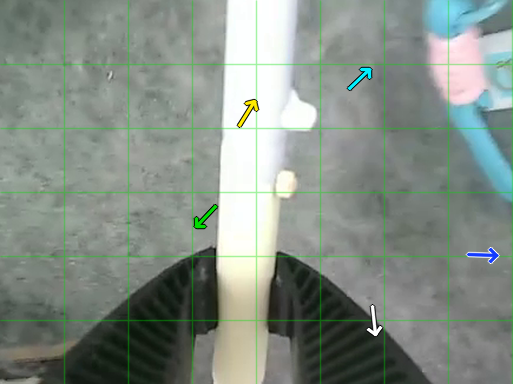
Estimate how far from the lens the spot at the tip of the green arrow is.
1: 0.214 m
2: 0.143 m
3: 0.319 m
1
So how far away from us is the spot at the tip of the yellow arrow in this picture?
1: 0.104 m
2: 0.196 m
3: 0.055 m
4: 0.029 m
1
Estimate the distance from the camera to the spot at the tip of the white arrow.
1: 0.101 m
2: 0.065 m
1
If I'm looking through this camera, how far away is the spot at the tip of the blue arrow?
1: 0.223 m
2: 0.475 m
1
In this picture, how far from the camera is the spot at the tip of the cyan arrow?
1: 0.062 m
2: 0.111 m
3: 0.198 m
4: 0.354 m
3
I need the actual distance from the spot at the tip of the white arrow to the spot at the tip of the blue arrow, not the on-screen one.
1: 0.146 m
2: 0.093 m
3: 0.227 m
1
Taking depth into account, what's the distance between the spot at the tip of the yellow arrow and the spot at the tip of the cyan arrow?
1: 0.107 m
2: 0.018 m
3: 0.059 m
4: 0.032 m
1
